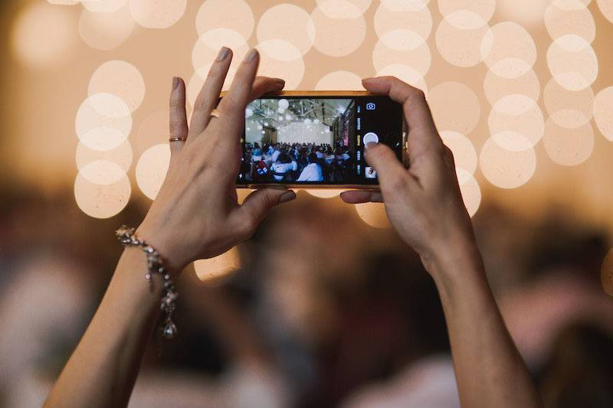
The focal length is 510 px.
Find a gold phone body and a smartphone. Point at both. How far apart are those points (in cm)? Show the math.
Gold phone body: pixel (316, 95), depth ≈ 40.3 cm
Smartphone: pixel (318, 138), depth ≈ 40.6 cm
Difference in the image plane ≈ 3.4 cm
Depth difference = 40.6 − 40.3 = 0.3 cm
Straight-line distance = √(difference in the image plane² + depth difference²) = √(3.4² + 0.3²) = 3.4 cm
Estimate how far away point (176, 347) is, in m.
0.49
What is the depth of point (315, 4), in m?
0.49
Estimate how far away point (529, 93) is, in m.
0.49
